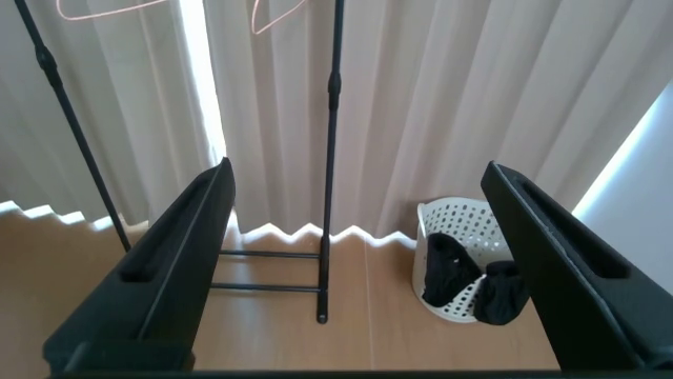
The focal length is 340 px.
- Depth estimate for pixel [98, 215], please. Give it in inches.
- The depth is 58.7 inches.
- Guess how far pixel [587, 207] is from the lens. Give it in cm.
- Roughly 134.0 centimeters.
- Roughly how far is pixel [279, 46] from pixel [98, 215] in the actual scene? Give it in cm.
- It's about 115.1 centimeters.
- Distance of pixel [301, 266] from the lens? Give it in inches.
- About 56.2 inches from the camera.
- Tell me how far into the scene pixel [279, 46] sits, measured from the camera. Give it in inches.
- 38.8 inches or so.
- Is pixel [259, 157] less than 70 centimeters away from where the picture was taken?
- no
